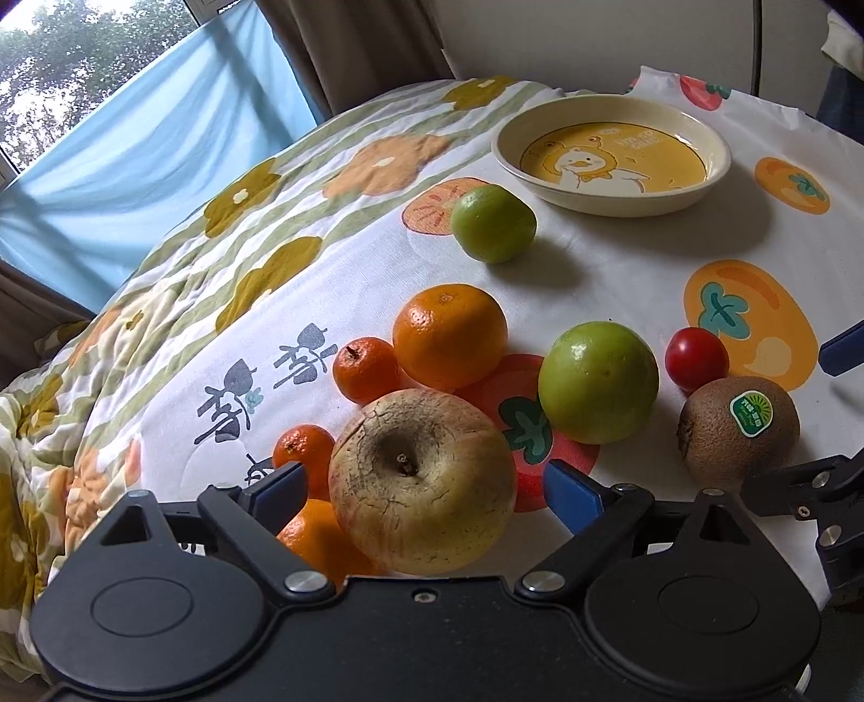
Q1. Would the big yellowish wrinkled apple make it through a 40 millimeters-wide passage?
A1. No

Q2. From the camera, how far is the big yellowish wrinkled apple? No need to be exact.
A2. 131 millimeters

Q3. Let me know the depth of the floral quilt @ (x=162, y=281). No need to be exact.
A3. 882 millimeters

